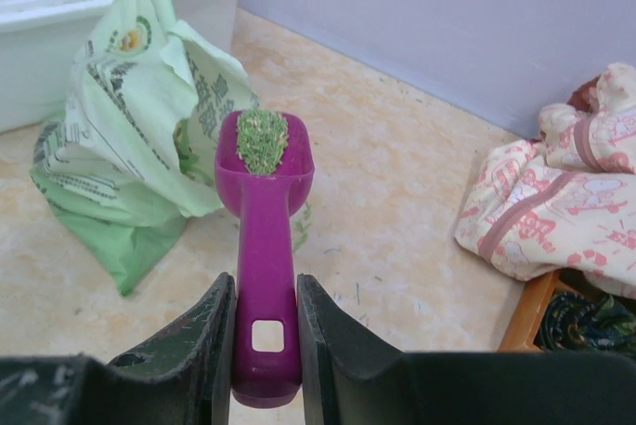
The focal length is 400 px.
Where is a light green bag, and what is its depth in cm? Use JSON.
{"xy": [122, 171], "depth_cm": 32.6}
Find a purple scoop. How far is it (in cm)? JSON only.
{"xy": [264, 199], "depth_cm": 16.7}
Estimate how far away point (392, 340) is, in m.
0.398
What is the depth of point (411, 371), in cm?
3.8
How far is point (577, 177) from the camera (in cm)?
40.9
